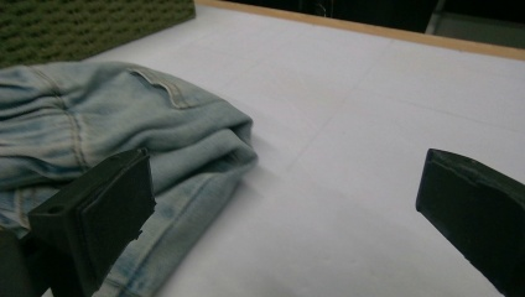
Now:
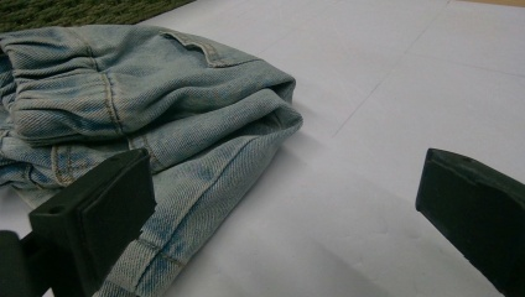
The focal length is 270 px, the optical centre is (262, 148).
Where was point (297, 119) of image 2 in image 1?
[253, 157]
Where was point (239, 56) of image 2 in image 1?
[202, 96]
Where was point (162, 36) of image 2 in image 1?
[129, 73]
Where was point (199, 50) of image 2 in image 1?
[165, 89]
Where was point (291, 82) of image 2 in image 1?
[249, 122]
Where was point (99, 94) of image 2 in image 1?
[66, 139]
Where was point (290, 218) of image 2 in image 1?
[246, 249]
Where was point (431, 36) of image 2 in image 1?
[376, 73]
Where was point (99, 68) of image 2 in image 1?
[66, 107]
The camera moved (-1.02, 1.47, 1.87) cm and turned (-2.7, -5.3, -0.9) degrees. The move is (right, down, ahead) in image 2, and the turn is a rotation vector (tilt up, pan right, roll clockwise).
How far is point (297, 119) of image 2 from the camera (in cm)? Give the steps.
Match in image 1: (253, 157)
Lens distortion: small
Without the rotation = (253, 157) rotated by (2.7, 5.3, 0.9) degrees = (278, 144)
Parallax in y = 144 - 119 = 25 px
Pixels from centre = 144 - 148 = -4 px
Depth = (focal length * move down - pixels from centre * move ahead) / parallax = (270 * 1.47 - (-4) * 1.87) / 25 = (396.9 - (-7.48)) / 25 = 404.38 / 25 = 16.2 cm
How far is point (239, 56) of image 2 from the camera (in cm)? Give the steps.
Match in image 1: (202, 96)
Lens distortion: small
Without the rotation = (202, 96) rotated by (2.7, 5.3, 0.9) degrees = (228, 83)
Parallax in y = 83 - 56 = 27 px
Pixels from centre = 83 - 148 = -65 px
Depth = (focal length * move down - pixels from centre * move ahead) / parallax = (270 * 1.47 - (-65) * 1.87) / 27 = (396.9 - (-121.55)) / 27 = 518.45 / 27 = 19.2 cm
